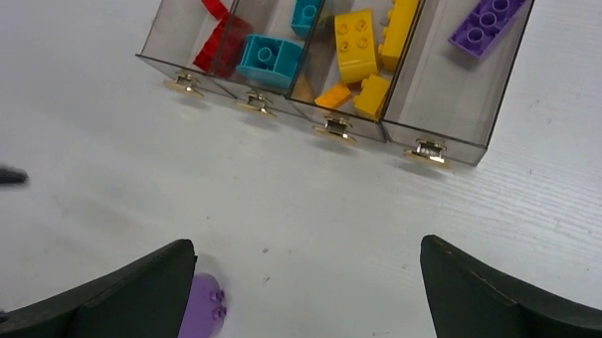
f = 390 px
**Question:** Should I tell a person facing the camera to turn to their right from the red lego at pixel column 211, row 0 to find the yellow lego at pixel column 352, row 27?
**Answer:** no

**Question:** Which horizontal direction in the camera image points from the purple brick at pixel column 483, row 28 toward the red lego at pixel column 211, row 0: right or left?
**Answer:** left

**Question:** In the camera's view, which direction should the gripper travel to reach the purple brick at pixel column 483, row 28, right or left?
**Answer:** right

